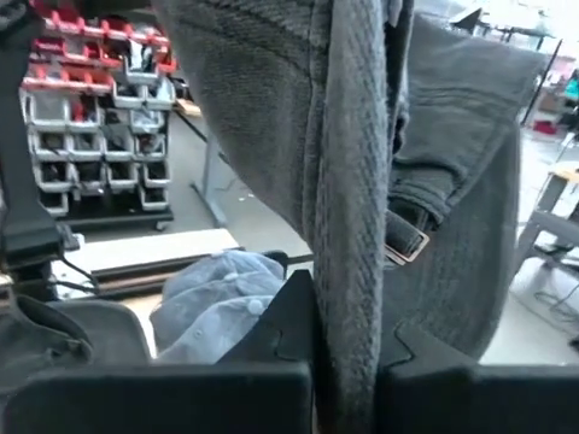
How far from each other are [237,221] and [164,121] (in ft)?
2.894

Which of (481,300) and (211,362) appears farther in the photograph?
(211,362)

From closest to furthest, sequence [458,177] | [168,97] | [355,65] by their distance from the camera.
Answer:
[355,65]
[458,177]
[168,97]

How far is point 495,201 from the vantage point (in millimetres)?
170

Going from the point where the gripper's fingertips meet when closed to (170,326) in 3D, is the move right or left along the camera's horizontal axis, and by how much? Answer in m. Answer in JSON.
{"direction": "left", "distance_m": 0.136}

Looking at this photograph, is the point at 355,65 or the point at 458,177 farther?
the point at 458,177

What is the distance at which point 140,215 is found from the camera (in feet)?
7.631

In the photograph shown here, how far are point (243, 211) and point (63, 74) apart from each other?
58.16 inches

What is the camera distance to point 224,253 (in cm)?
49.8

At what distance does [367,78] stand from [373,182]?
19 mm

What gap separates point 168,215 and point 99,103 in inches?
29.62

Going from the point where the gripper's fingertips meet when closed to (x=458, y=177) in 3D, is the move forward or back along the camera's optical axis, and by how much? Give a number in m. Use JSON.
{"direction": "forward", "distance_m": 0.050}

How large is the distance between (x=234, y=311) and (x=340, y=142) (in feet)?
1.207

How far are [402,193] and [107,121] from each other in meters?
2.339

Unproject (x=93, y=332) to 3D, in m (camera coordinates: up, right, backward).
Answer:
(-0.166, -0.284, -0.549)

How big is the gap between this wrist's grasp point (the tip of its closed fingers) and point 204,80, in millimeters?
66

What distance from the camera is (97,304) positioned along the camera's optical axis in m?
0.578

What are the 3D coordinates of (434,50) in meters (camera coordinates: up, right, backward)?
(0.074, 0.064, -0.174)

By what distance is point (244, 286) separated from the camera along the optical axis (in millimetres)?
453

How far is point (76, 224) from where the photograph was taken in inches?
84.21

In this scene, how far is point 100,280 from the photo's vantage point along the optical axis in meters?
0.669

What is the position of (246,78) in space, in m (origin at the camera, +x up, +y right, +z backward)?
(0.036, -0.011, -0.102)

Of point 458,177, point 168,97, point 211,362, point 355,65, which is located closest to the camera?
point 355,65

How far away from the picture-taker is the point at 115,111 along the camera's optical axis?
2142mm

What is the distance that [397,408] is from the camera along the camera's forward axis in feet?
0.176

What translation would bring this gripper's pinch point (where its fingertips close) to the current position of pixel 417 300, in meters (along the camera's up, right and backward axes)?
(-0.018, 0.049, -0.062)
